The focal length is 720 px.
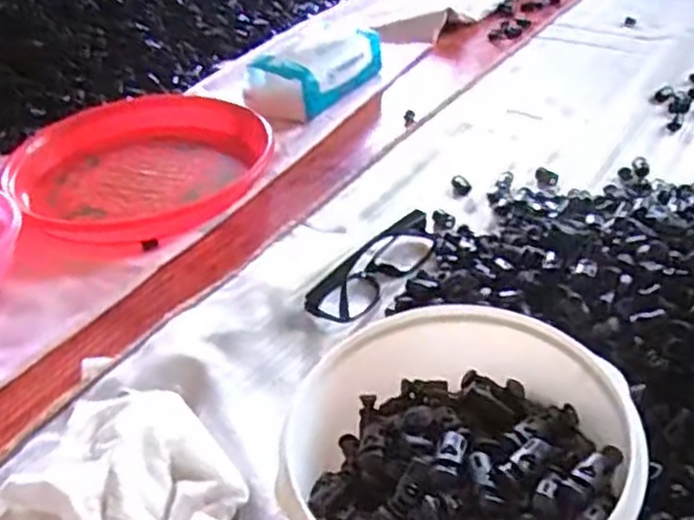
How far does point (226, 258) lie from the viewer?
605 millimetres

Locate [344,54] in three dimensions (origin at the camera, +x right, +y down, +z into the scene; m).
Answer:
(-0.003, -0.227, 0.798)

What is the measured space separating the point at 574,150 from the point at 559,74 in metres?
0.191

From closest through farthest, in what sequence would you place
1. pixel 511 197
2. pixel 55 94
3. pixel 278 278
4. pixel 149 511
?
pixel 149 511 < pixel 278 278 < pixel 511 197 < pixel 55 94

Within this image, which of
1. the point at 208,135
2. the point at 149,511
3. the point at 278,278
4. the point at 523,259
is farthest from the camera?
the point at 208,135

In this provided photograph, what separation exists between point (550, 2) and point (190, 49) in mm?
510

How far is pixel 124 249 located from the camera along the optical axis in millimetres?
621

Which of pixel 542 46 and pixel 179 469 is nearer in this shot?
pixel 179 469

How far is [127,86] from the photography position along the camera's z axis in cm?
89.6

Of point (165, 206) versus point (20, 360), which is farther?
point (165, 206)

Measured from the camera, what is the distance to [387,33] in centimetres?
93.9

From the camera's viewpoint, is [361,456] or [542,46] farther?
[542,46]

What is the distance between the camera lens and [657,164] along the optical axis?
2.152 ft

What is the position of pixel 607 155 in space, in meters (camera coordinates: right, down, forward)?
(0.242, -0.097, 0.673)

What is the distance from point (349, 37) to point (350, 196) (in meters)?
0.245

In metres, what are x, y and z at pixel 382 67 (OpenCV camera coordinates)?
(0.043, -0.231, 0.873)

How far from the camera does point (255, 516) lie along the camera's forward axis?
39.6cm

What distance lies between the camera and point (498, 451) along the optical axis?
336 mm

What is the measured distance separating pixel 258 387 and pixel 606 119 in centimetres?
46.5

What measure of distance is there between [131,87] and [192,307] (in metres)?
0.457

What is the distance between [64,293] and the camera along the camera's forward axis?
583 mm

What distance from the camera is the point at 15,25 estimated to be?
34.93 inches

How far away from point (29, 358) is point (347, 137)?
39.0 cm
